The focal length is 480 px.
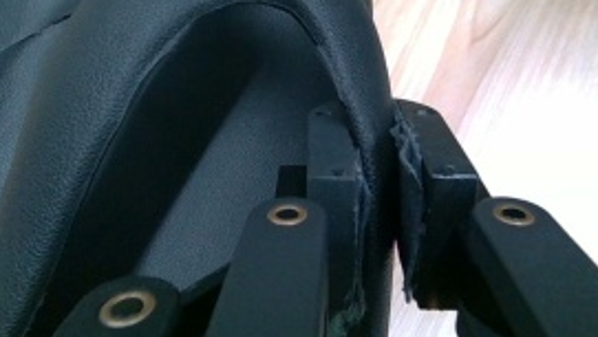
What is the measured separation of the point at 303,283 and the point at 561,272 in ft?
0.108

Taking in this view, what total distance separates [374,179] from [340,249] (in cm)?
1.5

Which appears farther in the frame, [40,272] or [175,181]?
[175,181]

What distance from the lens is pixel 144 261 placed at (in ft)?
0.404

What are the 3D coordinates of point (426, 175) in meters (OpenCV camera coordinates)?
(0.021, 0.001, 0.077)

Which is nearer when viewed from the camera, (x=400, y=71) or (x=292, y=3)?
(x=292, y=3)

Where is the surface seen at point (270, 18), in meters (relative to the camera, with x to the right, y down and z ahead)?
(-0.007, -0.040, 0.125)

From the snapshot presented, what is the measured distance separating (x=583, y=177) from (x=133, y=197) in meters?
0.194

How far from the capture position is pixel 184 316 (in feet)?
0.215

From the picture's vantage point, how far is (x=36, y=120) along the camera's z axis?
0.246ft

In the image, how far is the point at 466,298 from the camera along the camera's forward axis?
7.8cm

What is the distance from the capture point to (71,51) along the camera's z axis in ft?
0.247

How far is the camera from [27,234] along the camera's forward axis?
0.074 metres

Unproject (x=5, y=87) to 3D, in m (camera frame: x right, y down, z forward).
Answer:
(-0.072, -0.020, 0.120)

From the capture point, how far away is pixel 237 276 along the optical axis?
63mm

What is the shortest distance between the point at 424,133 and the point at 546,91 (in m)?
0.162

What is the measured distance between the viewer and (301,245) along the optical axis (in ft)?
0.225

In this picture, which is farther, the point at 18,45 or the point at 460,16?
the point at 460,16

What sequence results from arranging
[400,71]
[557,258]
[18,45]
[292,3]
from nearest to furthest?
[557,258], [292,3], [18,45], [400,71]

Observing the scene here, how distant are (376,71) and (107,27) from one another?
1.83 inches

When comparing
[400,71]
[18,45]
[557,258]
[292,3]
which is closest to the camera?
[557,258]

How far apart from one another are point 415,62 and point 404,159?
0.132 meters

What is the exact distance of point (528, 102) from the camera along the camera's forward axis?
0.700 ft
